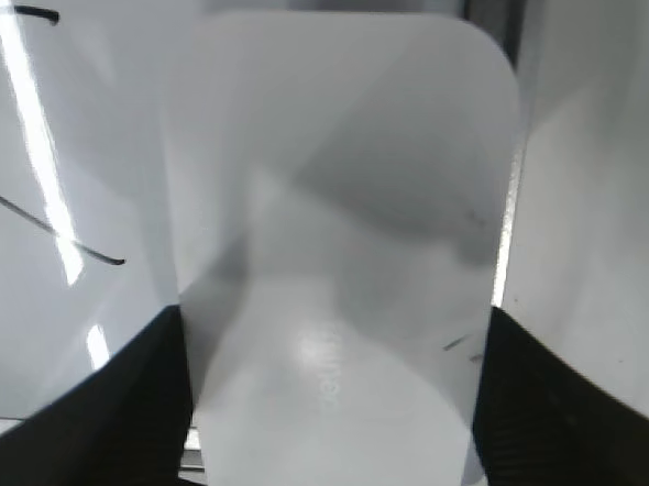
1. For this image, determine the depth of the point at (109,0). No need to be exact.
About 0.13m from the camera.
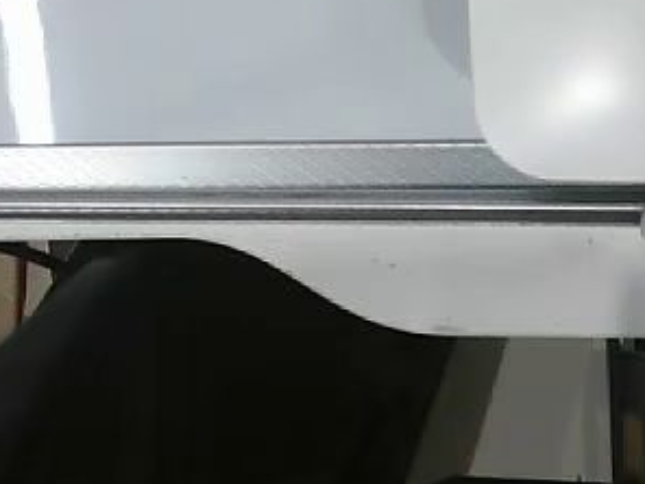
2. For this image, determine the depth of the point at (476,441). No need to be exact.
About 0.28m from the camera.
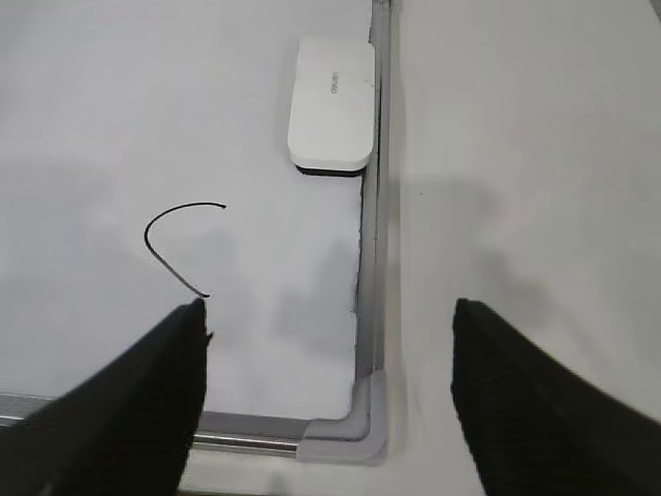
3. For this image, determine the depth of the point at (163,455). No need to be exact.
About 0.09m from the camera.
